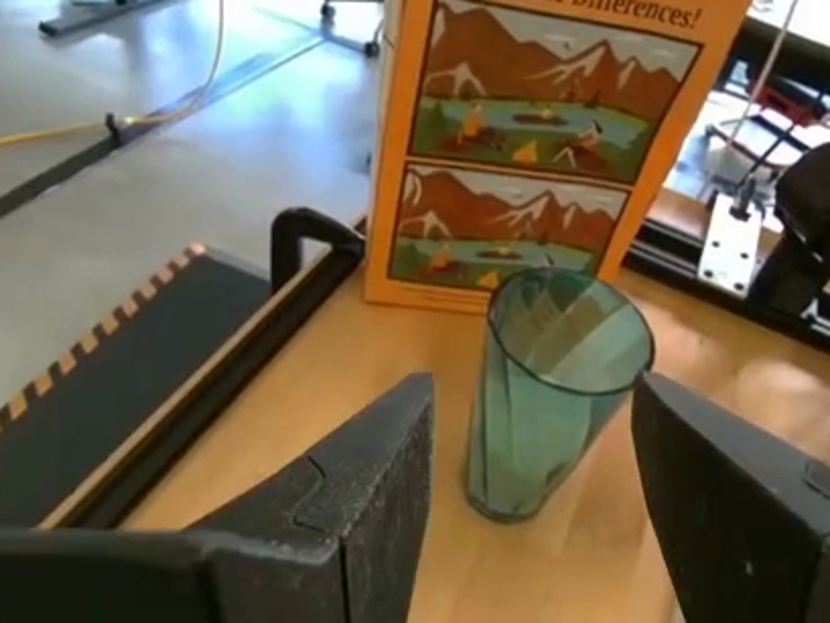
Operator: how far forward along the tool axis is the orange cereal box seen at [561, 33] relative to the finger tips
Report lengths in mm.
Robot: Still 315 mm.
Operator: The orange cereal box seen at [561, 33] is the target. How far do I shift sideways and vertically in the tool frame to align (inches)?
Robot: The gripper should go 1.6 in right and 2.4 in up.
